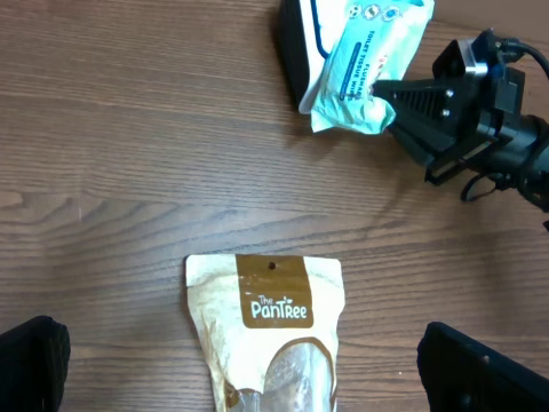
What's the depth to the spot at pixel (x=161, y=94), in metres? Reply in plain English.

Looking through the camera, the spot at pixel (x=161, y=94) is about 0.350 m away.

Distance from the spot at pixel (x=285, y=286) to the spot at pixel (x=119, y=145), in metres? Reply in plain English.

A straight line from the spot at pixel (x=119, y=145) to the spot at pixel (x=285, y=286) would be 0.196 m long.

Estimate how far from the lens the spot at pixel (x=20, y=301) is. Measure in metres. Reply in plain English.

In this image, the depth of the spot at pixel (x=20, y=301) is roughly 0.279 m.

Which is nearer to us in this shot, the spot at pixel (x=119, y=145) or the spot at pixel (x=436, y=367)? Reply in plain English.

Of the spot at pixel (x=119, y=145) and the spot at pixel (x=436, y=367), the shallower in depth is the spot at pixel (x=436, y=367).

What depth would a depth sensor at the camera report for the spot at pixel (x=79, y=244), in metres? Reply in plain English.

Looking through the camera, the spot at pixel (x=79, y=244) is about 0.302 m away.

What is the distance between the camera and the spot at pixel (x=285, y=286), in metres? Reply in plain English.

From the look of it, the spot at pixel (x=285, y=286) is 0.328 m from the camera.

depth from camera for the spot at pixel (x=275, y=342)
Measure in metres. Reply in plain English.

In this image, the depth of the spot at pixel (x=275, y=342) is roughly 0.307 m.

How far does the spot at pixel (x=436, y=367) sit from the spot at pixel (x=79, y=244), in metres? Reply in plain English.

The distance separating the spot at pixel (x=79, y=244) and the spot at pixel (x=436, y=367) is roughly 0.294 m.

